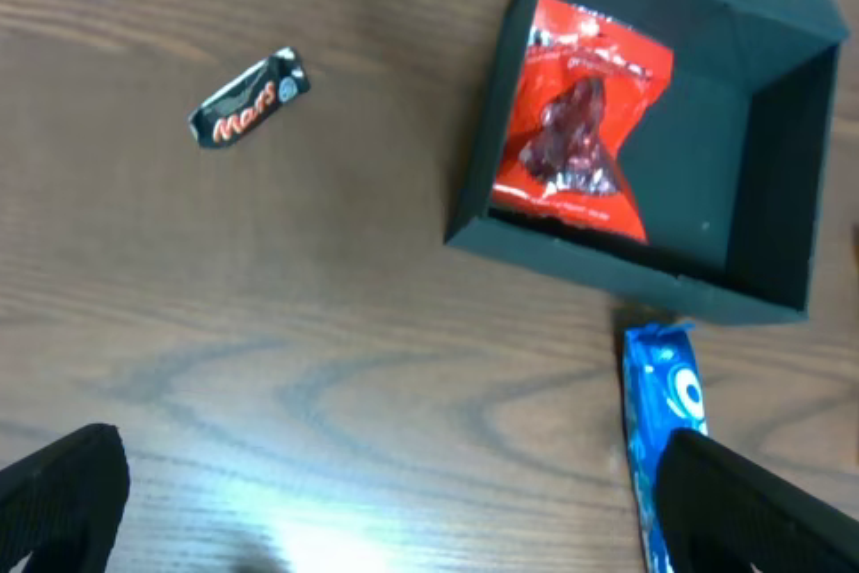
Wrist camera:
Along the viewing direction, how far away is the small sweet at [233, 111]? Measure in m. Looks like 0.362 metres.
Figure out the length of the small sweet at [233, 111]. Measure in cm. Maybe 8.3 centimetres.
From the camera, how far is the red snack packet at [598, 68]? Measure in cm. It's 36.7 centimetres away.
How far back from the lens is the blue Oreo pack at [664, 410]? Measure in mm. It's about 345 millimetres away.
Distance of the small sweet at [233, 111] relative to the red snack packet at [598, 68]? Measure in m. I'd say 0.233 metres.
